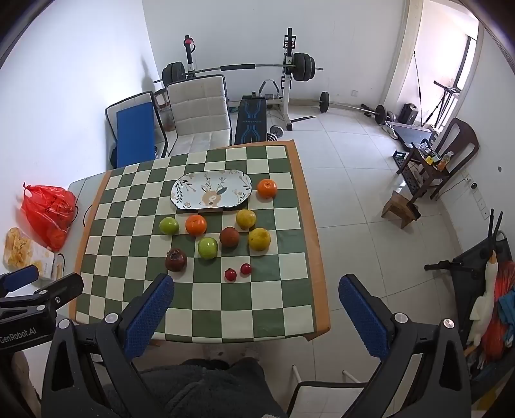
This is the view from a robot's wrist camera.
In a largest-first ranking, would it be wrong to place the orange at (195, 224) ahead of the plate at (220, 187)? yes
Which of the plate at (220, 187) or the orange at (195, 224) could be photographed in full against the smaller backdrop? the orange
